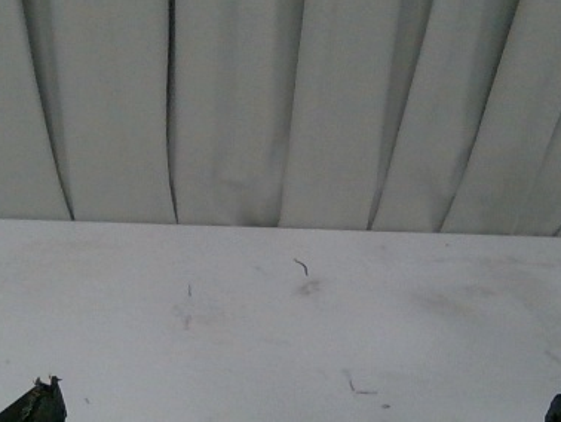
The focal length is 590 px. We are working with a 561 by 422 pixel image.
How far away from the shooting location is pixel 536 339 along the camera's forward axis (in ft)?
1.81

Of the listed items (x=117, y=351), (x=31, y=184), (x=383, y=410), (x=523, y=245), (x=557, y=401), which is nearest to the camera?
(x=557, y=401)

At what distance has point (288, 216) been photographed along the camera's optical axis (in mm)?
701

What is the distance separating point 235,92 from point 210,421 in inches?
13.16

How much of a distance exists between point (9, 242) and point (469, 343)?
0.49m

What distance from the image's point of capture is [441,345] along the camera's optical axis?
53.5 cm

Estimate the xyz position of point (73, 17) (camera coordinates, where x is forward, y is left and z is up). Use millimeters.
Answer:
(564, 196, 183)

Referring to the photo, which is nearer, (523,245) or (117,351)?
(117,351)

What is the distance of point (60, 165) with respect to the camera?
2.153 feet

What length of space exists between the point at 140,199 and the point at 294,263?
194 millimetres

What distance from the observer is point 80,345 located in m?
0.50

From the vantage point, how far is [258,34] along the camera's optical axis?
1.929 ft

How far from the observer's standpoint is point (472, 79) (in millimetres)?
617

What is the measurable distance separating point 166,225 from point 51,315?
202 millimetres

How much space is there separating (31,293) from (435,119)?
1.459 ft

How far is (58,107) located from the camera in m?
0.61

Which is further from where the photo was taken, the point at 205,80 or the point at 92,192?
the point at 92,192

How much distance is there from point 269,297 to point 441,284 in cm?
18.4

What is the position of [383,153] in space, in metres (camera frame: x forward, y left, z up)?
(0.661, -0.111, 0.061)

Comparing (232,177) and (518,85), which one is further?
(232,177)

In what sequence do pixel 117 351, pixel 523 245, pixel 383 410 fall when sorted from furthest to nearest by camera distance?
1. pixel 523 245
2. pixel 117 351
3. pixel 383 410

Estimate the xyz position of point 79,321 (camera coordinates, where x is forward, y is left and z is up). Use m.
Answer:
(0.529, 0.186, -0.102)

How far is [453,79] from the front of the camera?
2.009ft
